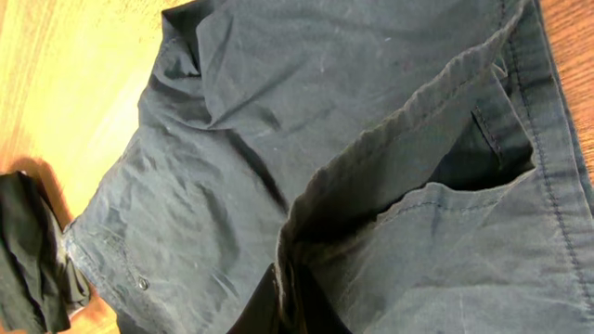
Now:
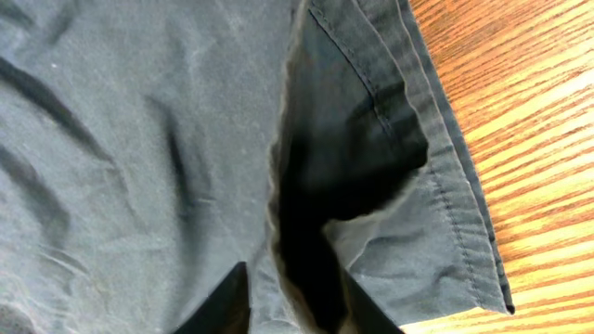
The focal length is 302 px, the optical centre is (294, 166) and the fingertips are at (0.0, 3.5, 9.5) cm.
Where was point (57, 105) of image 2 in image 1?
[267, 176]
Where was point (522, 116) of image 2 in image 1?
out of view
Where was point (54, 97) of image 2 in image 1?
[268, 171]
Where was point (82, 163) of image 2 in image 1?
[269, 218]
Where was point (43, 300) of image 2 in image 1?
[199, 310]
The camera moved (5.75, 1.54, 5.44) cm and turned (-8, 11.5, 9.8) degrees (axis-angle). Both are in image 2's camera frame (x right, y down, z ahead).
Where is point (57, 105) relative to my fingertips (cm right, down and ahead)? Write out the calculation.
Match in image 1: (267, 176)
Lens distortion: small
Corrected for the turn = (267, 176) rotated by (8, -11.5, -9.8) degrees = (202, 143)
Shift in x = 202 - 57 = 145 px
Pixels from centre = 202 - 294 = -92 px
Depth = (focal length * move right - pixels from centre * move ahead) / shift = (302 * 5.75 - (-92) * 5.44) / 145 = (1736.5 - (-500.48)) / 145 = 2236.98 / 145 = 15.4 cm
Right of the camera ~ -12.3 cm
Down from the camera ~ -3.1 cm
From the fingertips = (right, down, depth) - fingertips = (-12.3, -3.1, 15.4) - (0.0, 3.5, 9.5) = (-12.3, -6.6, 5.9) cm
If I closed now, would that point be between the fingertips? no
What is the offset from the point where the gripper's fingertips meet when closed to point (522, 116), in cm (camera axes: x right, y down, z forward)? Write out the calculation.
Match in image 1: out of view, so can't triangulate
Depth ~ 10.0 cm
Right of the camera = (x - centre x) * depth / focal length = (522 - 294) * 10.0 / 302 = 7.5 cm
Down from the camera = (y - centre y) * depth / focal length = (116 - 166) * 10.0 / 302 = -1.7 cm
From the fingertips = (right, down, depth) - fingertips = (7.5, -1.7, 10.0) - (0.0, 3.5, 9.5) = (7.5, -5.2, 0.5) cm
If I closed now, would that point be between the fingertips? no
